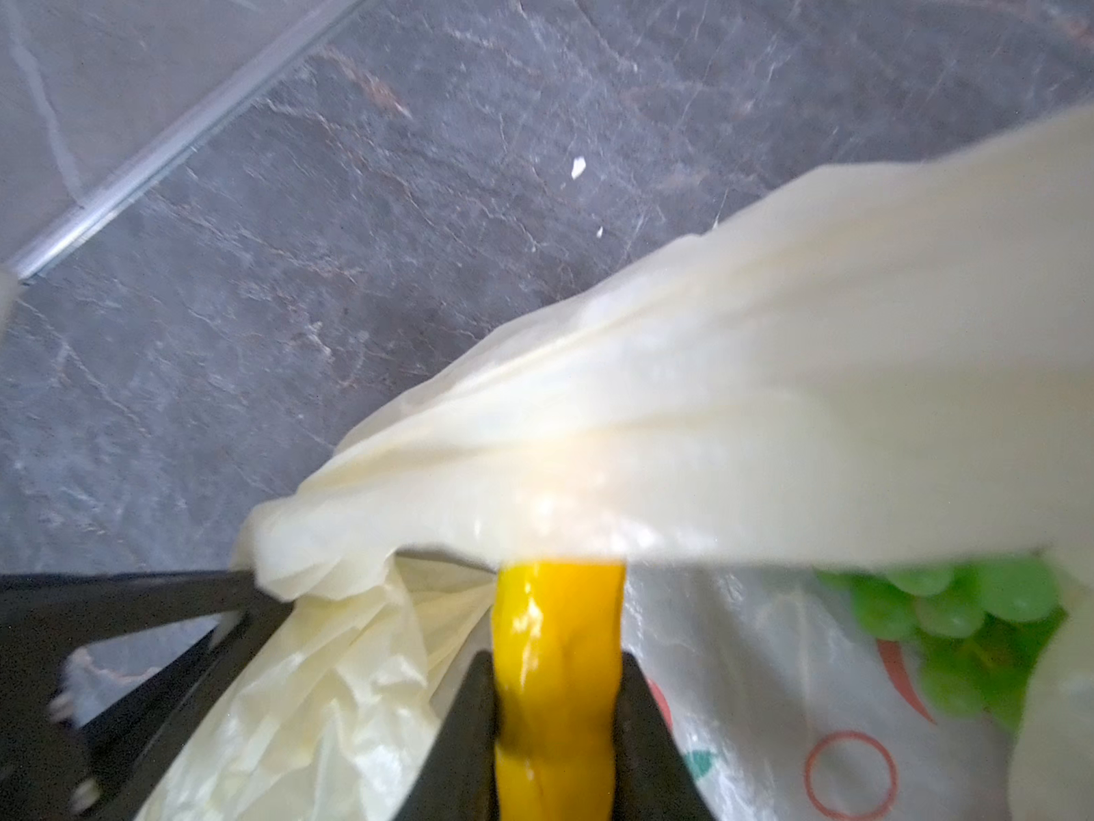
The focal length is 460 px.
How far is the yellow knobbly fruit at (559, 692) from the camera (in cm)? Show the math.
Actual size ≈ 2.0 cm
Opposite edges: (497, 690), (616, 694)
Size in the image = √((616 - 497)² + (694 - 690)²) = 119 px
Distance = focal length × actual size / size in the image = 460 × 2.0 / 119 = 7.7 cm
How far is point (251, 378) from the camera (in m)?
0.227
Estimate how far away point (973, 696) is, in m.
0.162
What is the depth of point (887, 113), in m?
0.214
